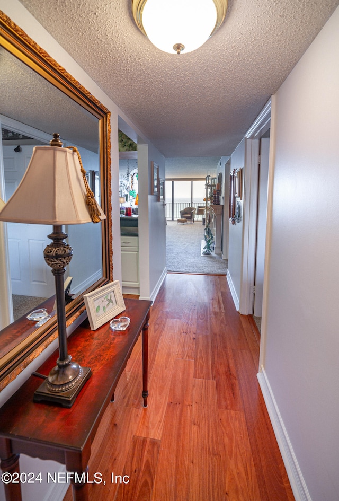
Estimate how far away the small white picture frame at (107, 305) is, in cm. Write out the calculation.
Endpoints: (87, 314), (122, 296)
Actual span ~ 22.1 cm
Apparent span = sqrt((122 - 87)**2 + (314 - 296)**2) = 39 px
Focal length ~ 240 px
Depth = focal length * actual span / apparent span = 240 * 22.1 / 39 = 136.0 cm
